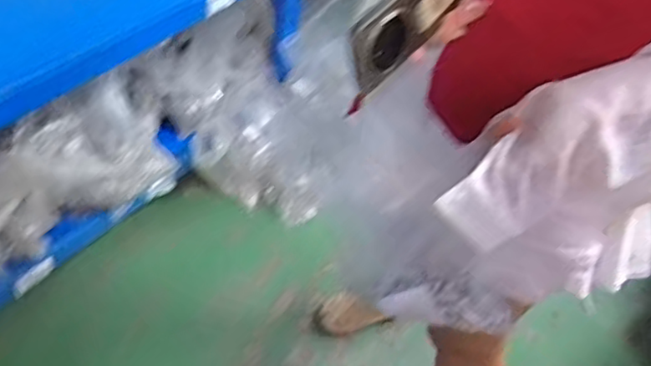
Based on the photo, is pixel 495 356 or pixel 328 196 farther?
pixel 328 196

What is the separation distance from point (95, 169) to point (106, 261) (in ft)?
0.732

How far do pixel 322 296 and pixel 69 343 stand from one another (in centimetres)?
55.6

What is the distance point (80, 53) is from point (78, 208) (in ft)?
1.230

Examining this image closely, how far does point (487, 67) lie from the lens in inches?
33.94

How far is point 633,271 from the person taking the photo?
78.2 cm

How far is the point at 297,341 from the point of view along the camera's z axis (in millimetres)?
1540

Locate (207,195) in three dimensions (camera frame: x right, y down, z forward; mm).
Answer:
(-328, 33, 1780)

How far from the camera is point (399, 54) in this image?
58.0 cm

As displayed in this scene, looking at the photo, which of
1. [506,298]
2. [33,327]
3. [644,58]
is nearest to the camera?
[644,58]

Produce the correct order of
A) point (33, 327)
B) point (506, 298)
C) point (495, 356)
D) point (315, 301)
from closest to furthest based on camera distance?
point (506, 298)
point (495, 356)
point (33, 327)
point (315, 301)

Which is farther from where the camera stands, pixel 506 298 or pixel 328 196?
pixel 328 196

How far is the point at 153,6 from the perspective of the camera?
1628mm

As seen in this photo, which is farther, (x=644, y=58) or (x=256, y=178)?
(x=256, y=178)

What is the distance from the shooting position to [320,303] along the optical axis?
150.9 centimetres

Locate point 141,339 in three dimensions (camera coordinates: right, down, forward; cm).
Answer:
(-40.9, 34.6, 143.1)

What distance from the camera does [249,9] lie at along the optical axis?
6.343ft

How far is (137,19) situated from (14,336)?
31.72 inches

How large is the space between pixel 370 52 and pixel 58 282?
3.821 feet

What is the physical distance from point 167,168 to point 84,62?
33.1cm

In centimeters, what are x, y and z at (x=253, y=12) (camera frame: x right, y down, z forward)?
(-22.1, -52.2, 194.5)

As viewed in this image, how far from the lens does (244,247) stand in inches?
66.30

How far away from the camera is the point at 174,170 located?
5.413ft
